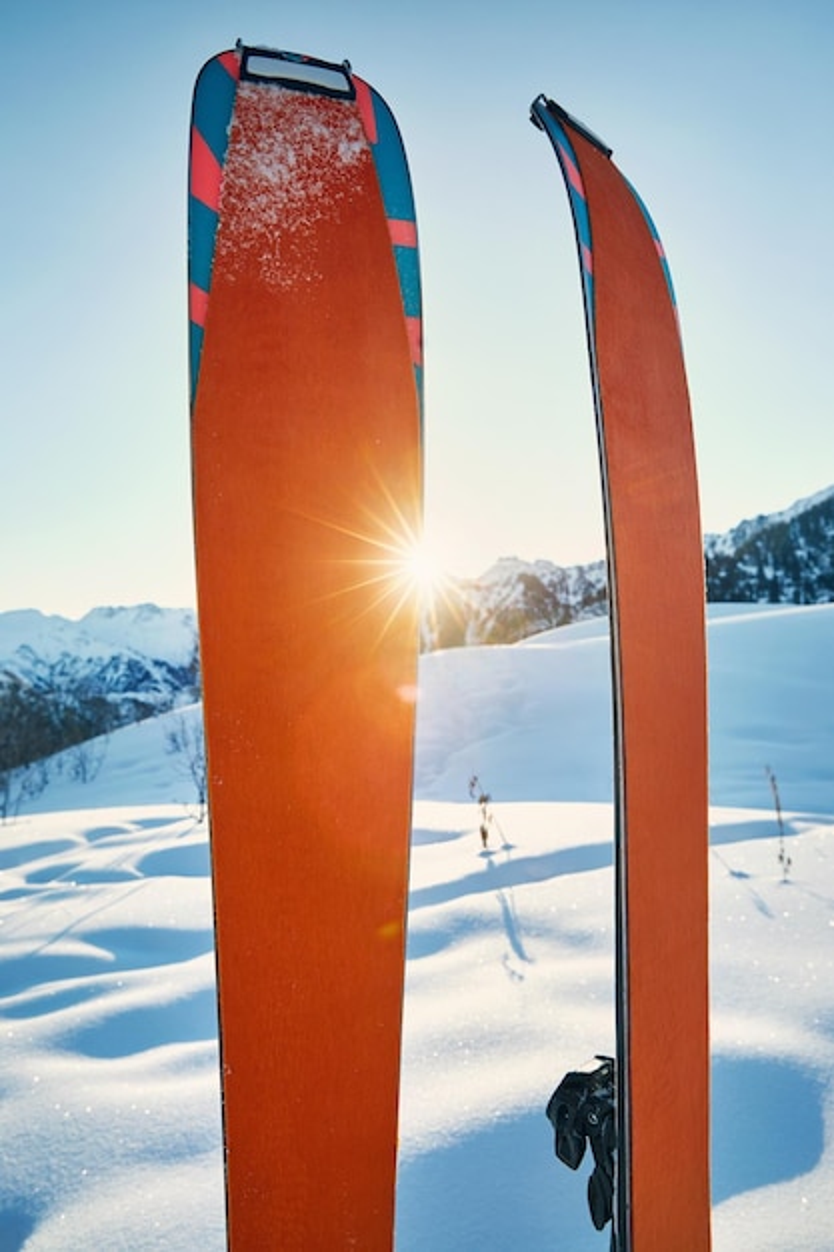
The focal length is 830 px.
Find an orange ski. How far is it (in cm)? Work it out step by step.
Pixel: (311, 629)
Endpoints: (301, 59), (311, 1249)
Size in the image = √((311 − 301)² + (1249 − 59)²) = 1190 px
Actual size ≈ 68.0 cm
Distance = focal length × actual size / size in the image = 830 × 68.0 / 1190 = 47.4 cm
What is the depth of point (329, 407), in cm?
48.4
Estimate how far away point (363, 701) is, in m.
0.486
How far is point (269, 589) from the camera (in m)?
0.469
